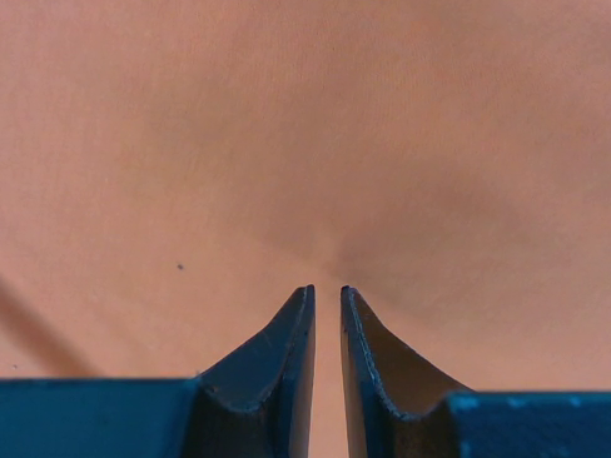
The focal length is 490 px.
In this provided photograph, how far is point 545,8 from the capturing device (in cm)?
11.8

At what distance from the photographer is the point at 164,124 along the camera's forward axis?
0.144 metres

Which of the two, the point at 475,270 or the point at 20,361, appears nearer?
the point at 475,270

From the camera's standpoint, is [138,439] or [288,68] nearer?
[138,439]

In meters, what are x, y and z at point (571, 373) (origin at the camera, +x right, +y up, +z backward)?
(0.103, -0.056, -0.184)

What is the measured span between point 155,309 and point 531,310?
13.5 cm

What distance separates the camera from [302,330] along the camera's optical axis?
117 mm

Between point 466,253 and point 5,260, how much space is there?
15.9 cm

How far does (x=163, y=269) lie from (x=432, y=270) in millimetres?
92

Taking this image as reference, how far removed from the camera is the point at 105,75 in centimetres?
13.7

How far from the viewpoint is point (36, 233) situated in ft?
0.554

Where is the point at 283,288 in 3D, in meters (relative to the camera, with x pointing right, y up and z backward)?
(-0.008, -0.021, -0.173)

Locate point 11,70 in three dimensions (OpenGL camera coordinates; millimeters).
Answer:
(-80, 43, -139)

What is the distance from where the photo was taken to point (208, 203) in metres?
0.157

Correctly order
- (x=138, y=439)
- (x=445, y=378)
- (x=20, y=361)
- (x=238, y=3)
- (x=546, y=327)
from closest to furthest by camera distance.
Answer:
(x=138, y=439), (x=445, y=378), (x=238, y=3), (x=546, y=327), (x=20, y=361)

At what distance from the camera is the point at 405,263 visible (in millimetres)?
163

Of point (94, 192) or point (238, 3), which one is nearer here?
point (238, 3)

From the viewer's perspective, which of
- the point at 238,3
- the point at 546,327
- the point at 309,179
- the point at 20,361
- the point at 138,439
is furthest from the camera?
the point at 20,361

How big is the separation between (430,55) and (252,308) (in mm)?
104

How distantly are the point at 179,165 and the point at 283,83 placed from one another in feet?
0.135

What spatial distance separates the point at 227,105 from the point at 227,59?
1.3 cm

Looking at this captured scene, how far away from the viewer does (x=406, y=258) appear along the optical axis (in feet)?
0.529

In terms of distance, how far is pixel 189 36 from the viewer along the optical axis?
13.0 cm
